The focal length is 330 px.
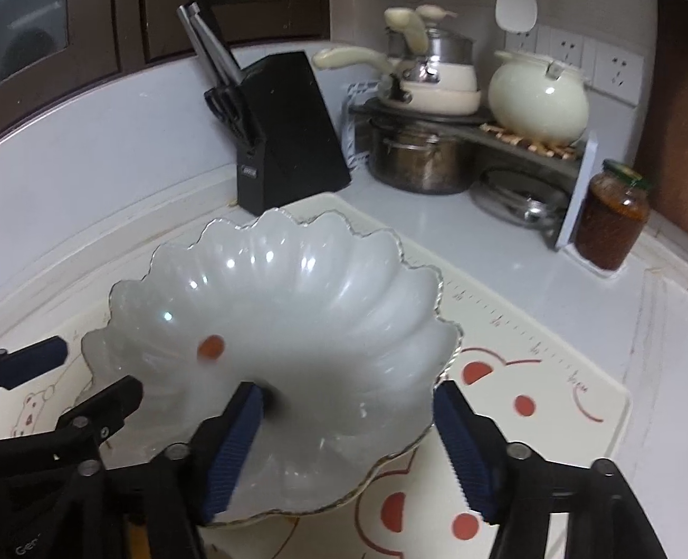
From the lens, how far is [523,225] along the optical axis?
1.478 ft

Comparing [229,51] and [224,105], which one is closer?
[229,51]

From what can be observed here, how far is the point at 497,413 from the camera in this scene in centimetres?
22.2

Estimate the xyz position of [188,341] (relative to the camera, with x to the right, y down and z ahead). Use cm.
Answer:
(-14.4, 5.5, 27.3)

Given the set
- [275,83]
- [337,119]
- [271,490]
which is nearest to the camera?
[271,490]

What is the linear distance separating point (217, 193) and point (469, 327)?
16.32 inches

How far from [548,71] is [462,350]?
37.8 centimetres

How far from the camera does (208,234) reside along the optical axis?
1.018 ft

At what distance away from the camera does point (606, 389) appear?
223 millimetres

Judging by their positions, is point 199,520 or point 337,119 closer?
point 199,520

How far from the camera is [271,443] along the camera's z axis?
0.20 meters

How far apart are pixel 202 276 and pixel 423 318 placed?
213mm

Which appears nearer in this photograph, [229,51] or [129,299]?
[129,299]

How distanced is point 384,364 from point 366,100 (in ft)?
1.55

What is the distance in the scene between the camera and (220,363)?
0.26m

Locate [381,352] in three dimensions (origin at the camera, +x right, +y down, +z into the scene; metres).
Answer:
(0.030, 0.058, 0.256)

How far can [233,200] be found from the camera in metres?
0.50

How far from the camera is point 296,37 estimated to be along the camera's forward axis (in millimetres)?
490

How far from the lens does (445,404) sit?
0.10 meters

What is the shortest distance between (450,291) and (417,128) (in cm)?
26.9

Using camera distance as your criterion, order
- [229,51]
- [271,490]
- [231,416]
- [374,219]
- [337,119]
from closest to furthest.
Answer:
[231,416]
[271,490]
[229,51]
[374,219]
[337,119]

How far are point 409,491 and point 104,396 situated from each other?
19.0 cm

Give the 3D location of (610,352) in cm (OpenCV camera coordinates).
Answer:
(28.8, 7.3, 25.7)
